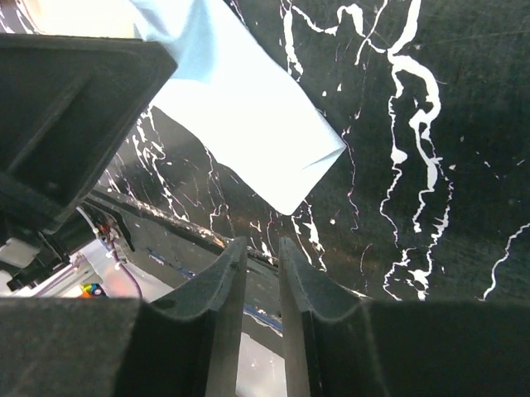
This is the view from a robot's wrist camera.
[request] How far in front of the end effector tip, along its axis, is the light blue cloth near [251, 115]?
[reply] The light blue cloth near [251, 115] is 73 mm ahead.
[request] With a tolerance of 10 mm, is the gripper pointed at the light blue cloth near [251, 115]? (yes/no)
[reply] no
